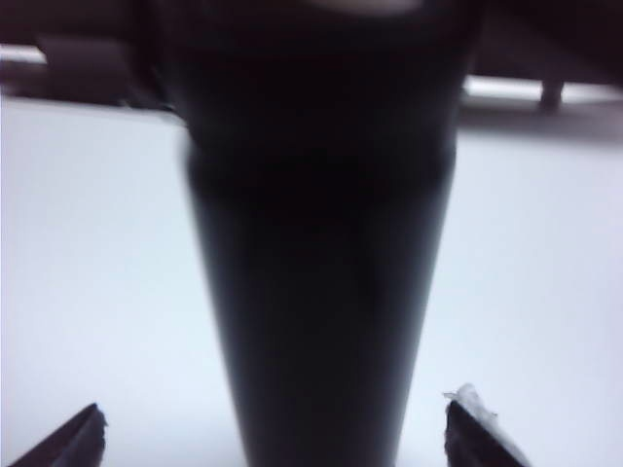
The distance from the camera to point (198,312) is 280 millimetres.
The distance separating point (542,265) and point (163,387) is roughly 254 millimetres.
Relative to the camera, point (584,212) sits at a depth of 353 millimetres.
The z-distance from the camera to point (542,265) is 306 millimetres.
From the viewpoint of this photo, point (128,121) is 524 millimetres away.
The estimated depth of point (163,387) from the camera is 238 millimetres.
